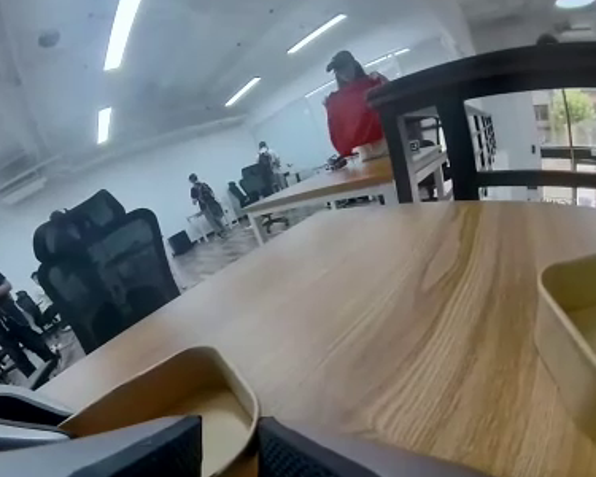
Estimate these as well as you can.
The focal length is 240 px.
- Between point [298, 118] and point [336, 317], which is nearer the lens?
= point [336, 317]
- please estimate depth for point [266, 182]
Give it in cm. Leave out the unit.
= 398
- How far is point [293, 83] from me, looking through this camera (cm)? Leave out the unit.
= 499
